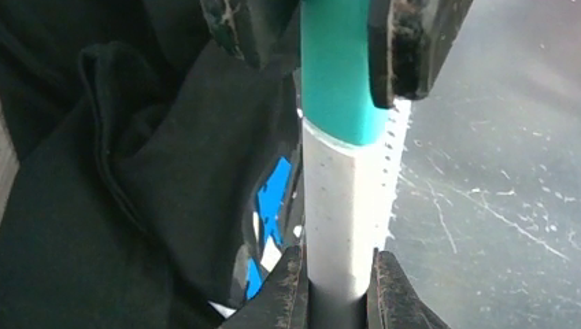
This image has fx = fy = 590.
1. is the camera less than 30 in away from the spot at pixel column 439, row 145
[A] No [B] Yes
[B] Yes
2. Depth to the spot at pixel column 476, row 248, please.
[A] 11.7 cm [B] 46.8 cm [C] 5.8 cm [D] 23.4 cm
[B] 46.8 cm
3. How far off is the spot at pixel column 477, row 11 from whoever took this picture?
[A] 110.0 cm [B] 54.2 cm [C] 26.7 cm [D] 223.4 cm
[B] 54.2 cm
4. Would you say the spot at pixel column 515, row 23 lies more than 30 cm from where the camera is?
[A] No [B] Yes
[B] Yes
